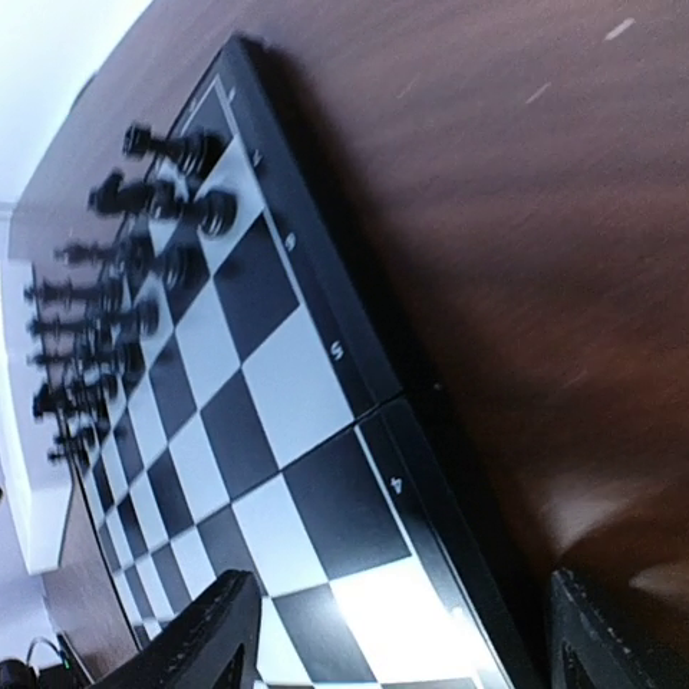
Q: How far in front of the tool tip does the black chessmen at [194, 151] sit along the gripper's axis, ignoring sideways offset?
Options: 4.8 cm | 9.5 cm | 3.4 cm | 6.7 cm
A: 9.5 cm
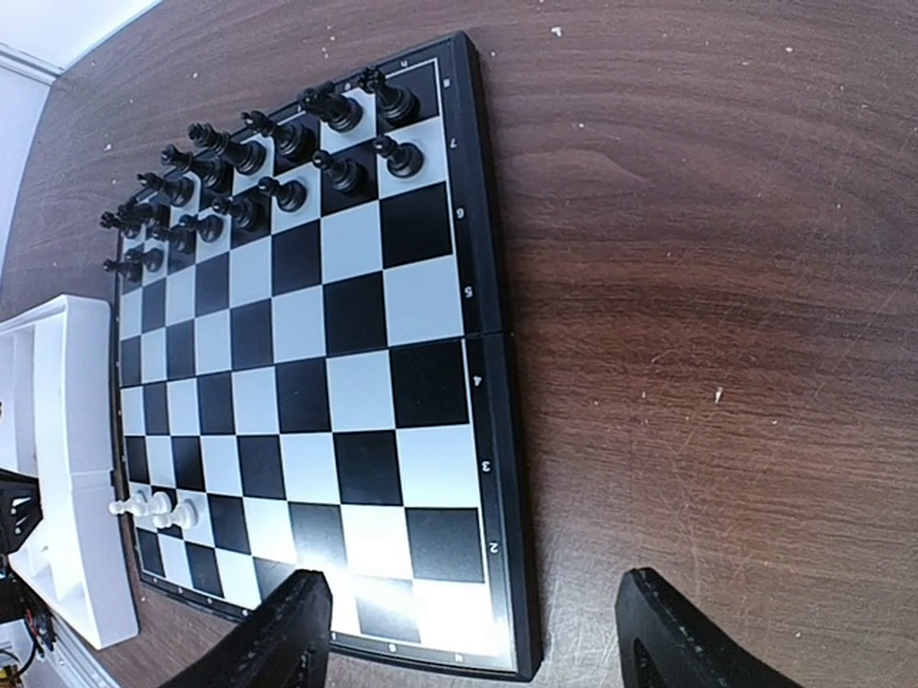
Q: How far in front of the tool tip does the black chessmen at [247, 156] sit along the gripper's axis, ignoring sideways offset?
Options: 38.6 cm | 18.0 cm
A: 18.0 cm
